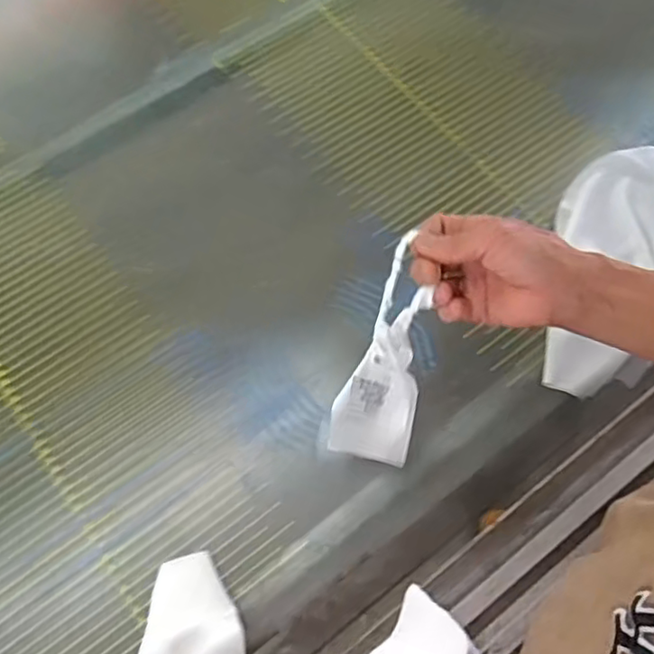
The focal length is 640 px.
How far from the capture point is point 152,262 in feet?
2.093

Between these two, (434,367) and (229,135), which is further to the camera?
(229,135)

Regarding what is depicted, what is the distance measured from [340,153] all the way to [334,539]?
1.268 feet

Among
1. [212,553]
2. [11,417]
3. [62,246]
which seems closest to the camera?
[212,553]

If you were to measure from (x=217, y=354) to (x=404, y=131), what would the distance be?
0.306 metres

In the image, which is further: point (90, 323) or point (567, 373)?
point (90, 323)

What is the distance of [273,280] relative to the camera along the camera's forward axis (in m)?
0.630

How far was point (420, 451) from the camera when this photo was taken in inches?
21.12

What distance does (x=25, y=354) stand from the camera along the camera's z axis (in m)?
0.613

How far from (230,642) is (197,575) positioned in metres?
0.075

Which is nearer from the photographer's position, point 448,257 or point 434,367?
point 448,257

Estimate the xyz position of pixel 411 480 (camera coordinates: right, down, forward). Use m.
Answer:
(0.072, 0.130, 0.533)

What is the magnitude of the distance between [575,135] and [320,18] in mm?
319

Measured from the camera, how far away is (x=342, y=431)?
1.695 ft

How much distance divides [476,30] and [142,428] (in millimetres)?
556

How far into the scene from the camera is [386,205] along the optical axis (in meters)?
0.645

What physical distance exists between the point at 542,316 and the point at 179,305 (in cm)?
34.4

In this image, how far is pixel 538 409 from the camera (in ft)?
1.780

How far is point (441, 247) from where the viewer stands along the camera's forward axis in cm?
45.1

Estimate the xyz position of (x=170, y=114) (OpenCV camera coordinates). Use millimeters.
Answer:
(-164, -225, 705)

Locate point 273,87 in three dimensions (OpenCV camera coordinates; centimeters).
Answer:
(-5.6, -25.9, 71.2)

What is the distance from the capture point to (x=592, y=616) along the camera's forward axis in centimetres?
32.6

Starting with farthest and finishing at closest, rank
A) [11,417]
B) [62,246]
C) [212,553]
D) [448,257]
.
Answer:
[62,246]
[11,417]
[212,553]
[448,257]
